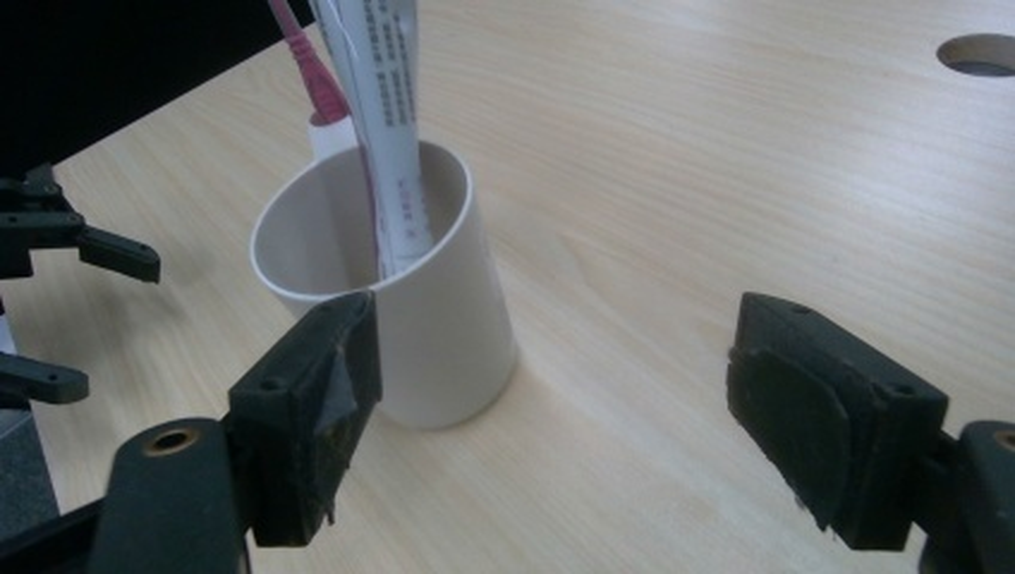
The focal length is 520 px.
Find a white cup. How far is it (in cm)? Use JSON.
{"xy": [448, 352], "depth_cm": 18.5}
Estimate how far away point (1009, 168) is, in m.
0.251
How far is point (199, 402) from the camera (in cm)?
25.8
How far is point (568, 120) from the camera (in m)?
0.347
